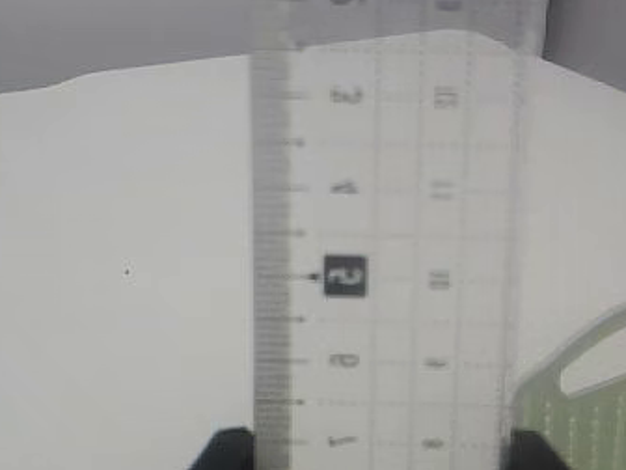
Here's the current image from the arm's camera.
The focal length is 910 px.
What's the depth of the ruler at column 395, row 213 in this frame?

4.1 in

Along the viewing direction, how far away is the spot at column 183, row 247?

20.5 in

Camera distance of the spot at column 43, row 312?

18.1 in

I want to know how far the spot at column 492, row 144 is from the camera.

4.0 in

